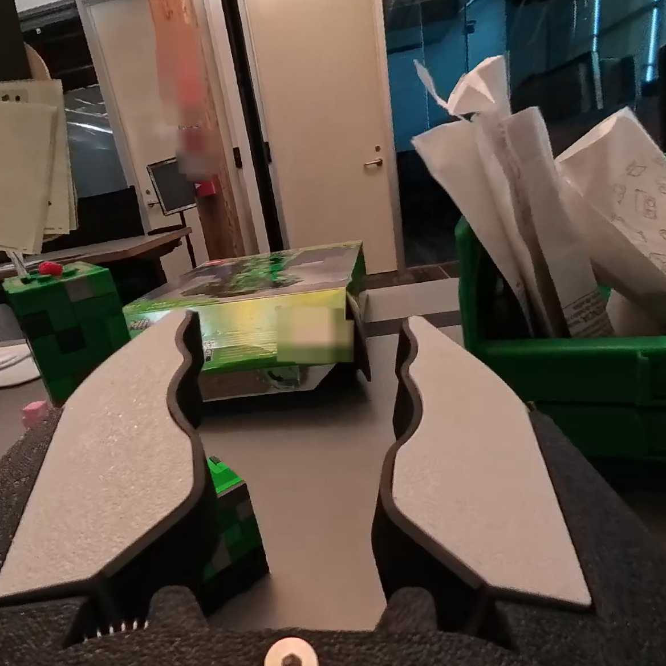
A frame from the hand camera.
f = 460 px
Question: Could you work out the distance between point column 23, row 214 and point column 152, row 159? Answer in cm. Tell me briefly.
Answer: About 378.4 centimeters, straight-line.

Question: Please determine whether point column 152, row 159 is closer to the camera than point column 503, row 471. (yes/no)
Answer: No

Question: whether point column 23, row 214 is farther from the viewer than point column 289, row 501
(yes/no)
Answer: Yes

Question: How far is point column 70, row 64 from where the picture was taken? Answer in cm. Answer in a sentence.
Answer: I'd say 362.7 centimeters.

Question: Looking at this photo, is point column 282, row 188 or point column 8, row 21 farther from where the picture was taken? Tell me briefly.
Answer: Farther: point column 282, row 188

